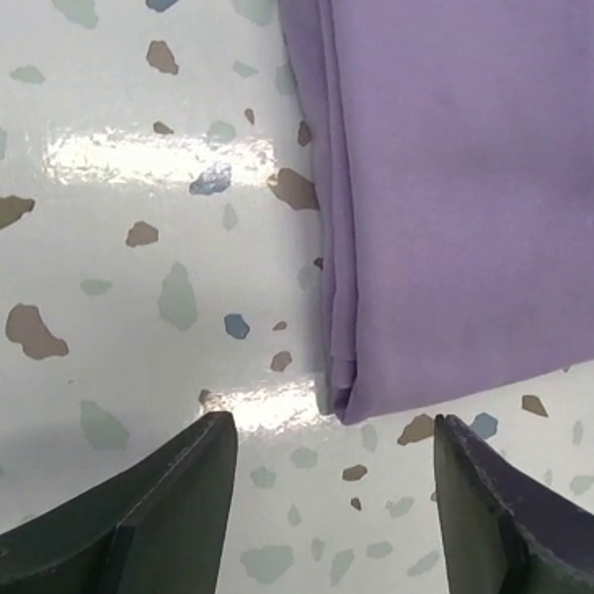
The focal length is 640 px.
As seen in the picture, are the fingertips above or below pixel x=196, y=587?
above
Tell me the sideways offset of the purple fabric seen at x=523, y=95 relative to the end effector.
6.8 cm right
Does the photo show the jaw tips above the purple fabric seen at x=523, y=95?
no
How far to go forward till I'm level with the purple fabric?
14.3 cm
